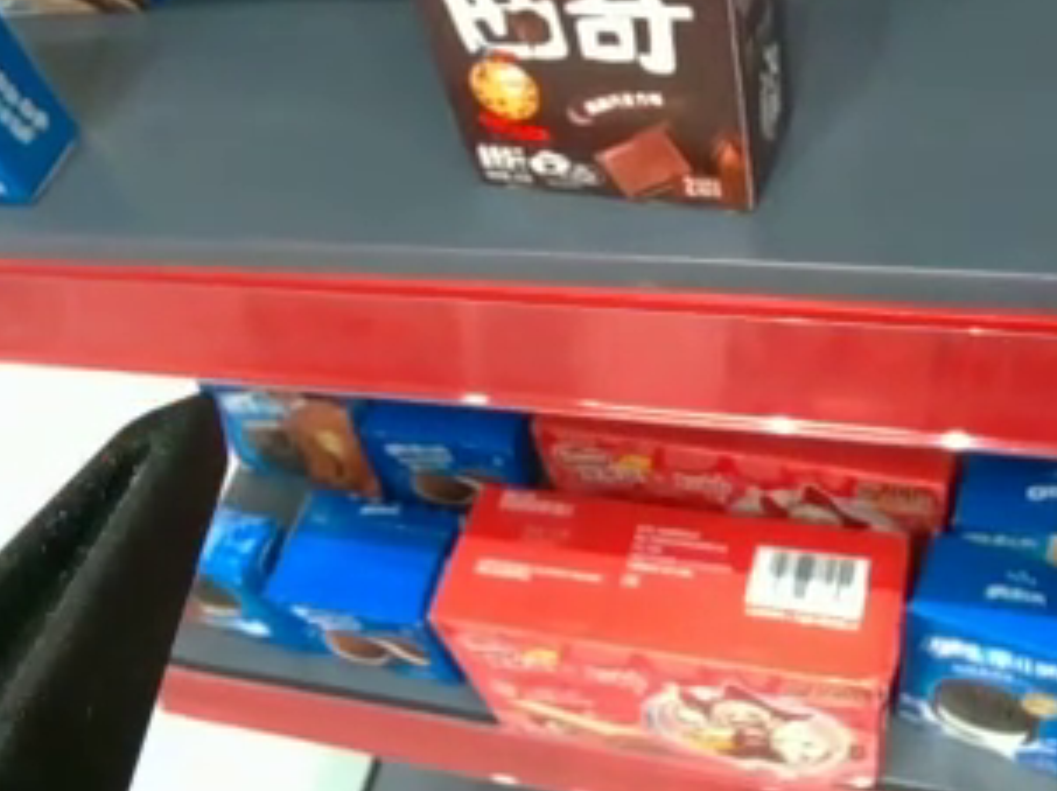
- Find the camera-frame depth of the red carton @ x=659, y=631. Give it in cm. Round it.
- About 58cm from the camera.
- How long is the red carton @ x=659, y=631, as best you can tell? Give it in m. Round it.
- About 0.24m, I think.
